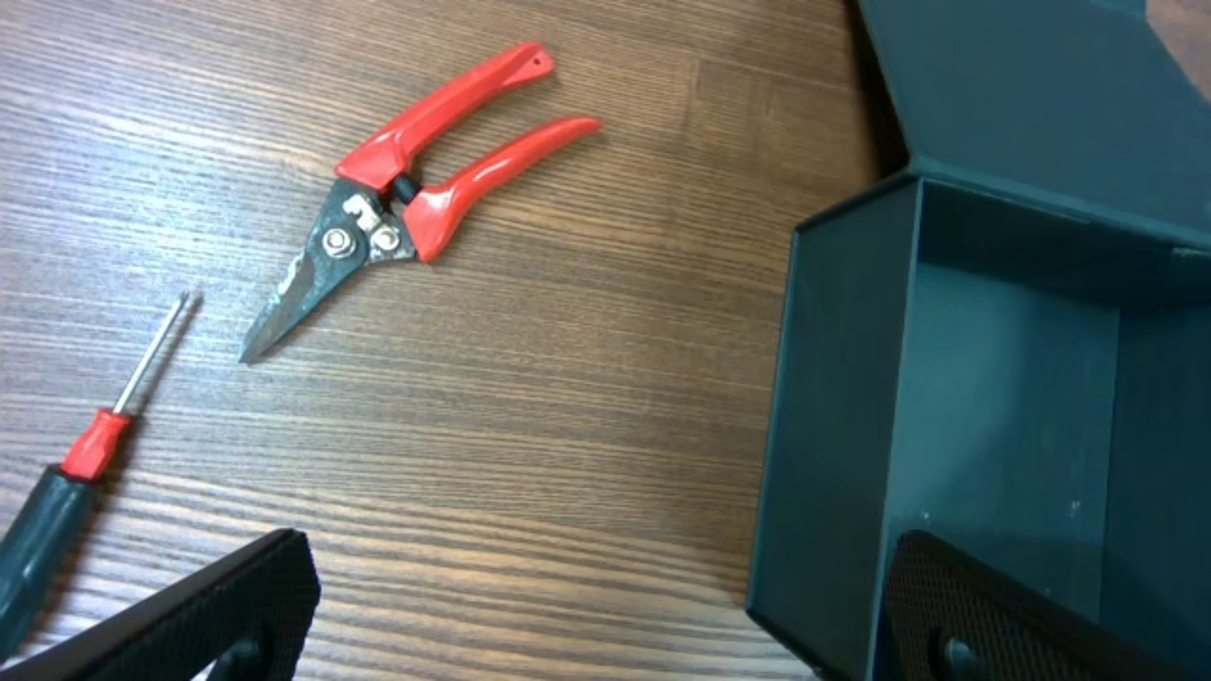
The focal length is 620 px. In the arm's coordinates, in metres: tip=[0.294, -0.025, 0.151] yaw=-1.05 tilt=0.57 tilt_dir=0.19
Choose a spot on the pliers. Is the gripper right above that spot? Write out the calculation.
Pliers: pixel (368, 233)
Where the gripper would land: (521, 452)
Error right in the picture ≈ -0.062 m
Error up in the picture ≈ 0.086 m
Picture right, in the arm's axes = (cos(yaw), sin(yaw)) = (cos(-1.05), sin(-1.05)) = (0.498, -0.867)
Picture up, in the arm's axes = (-sin(yaw), cos(yaw)) = (0.867, 0.498)
Move = error right · picture right + error up · picture up = -0.062 · (0.498, -0.867) + 0.086 · (0.867, 0.498) = (0.044, 0.097) m
Target = tip + move = (0.294, -0.025) + (0.044, 0.097) = (0.338, 0.072) m
Distance to move = √(0.044² + 0.097²) = 0.107 m
Lined up (within 0.02 m)? 0.107 ≥ 0.02, so no
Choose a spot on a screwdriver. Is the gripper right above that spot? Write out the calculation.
Screwdriver: pixel (52, 517)
Where the gripper would land: (521, 452)
Error right in the picture ≈ -0.161 m
Error up in the picture ≈ -0.019 m
Picture right, in the arm's axes = (cos(yaw), sin(yaw)) = (cos(-1.05), sin(-1.05)) = (0.498, -0.867)
Picture up, in the arm's axes = (-sin(yaw), cos(yaw)) = (0.867, 0.498)
Move = error right · picture right + error up · picture up = -0.161 · (0.498, -0.867) + (-0.019) · (0.867, 0.498) = (-0.097, 0.130) m
Target = tip + move = (0.294, -0.025) + (-0.097, 0.130) = (0.197, 0.105) m
Distance to move = √((-0.097)² + 0.130²) = 0.162 m
Lined up (within 0.02 m)? 0.162 ≥ 0.02, so no
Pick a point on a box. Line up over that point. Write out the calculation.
Box: pixel (990, 419)
Where the gripper would land: (521, 452)
Error right in the picture ≈ 0.234 m
Error up in the picture ≈ 0.014 m
Picture right, in the arm's axes = (cos(yaw), sin(yaw)) = (cos(-1.05), sin(-1.05)) = (0.498, -0.867)
Picture up, in the arm's axes = (-sin(yaw), cos(yaw)) = (0.867, 0.498)
Move = error right · picture right + error up · picture up = 0.234 · (0.498, -0.867) + 0.014 · (0.867, 0.498) = (0.129, -0.196) m
Target = tip + move = (0.294, -0.025) + (0.129, -0.196) = (0.423, -0.221) m
Distance to move = √(0.129² + (-0.196)²) = 0.235 m
Already lined up (within 0.02 m)? 0.235 ≥ 0.02, so no
